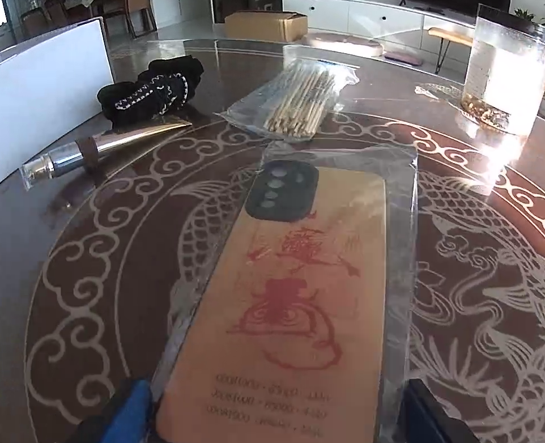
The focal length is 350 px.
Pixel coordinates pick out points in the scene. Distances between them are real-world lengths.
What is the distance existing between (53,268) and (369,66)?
16.41 inches

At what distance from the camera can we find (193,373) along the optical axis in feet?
0.354

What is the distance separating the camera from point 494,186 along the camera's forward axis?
21.7 cm

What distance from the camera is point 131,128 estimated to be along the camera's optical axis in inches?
10.14

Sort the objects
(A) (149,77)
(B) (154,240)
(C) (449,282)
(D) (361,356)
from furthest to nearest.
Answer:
(A) (149,77), (B) (154,240), (C) (449,282), (D) (361,356)

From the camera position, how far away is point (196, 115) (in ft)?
0.978

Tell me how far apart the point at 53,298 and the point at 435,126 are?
317 mm

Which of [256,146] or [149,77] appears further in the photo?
[149,77]

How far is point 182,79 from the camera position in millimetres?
285

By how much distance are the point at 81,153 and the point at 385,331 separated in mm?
229

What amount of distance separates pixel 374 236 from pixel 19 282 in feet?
0.645

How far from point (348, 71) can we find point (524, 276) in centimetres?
24.5

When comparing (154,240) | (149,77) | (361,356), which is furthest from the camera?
(149,77)

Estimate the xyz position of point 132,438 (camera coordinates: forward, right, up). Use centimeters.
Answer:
(7.9, -4.1, -6.0)

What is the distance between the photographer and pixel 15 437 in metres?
0.097

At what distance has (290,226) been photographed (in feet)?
0.532

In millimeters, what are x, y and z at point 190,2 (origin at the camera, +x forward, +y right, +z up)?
(3883, -1043, 2966)

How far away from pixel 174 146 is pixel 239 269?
154mm

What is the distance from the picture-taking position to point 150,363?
0.127 meters

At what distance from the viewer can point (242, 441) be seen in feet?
0.297

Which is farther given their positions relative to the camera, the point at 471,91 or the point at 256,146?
the point at 471,91

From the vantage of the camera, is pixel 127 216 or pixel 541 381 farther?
pixel 127 216

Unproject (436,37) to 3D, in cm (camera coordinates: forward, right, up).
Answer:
(213.1, 118.4, 142.6)
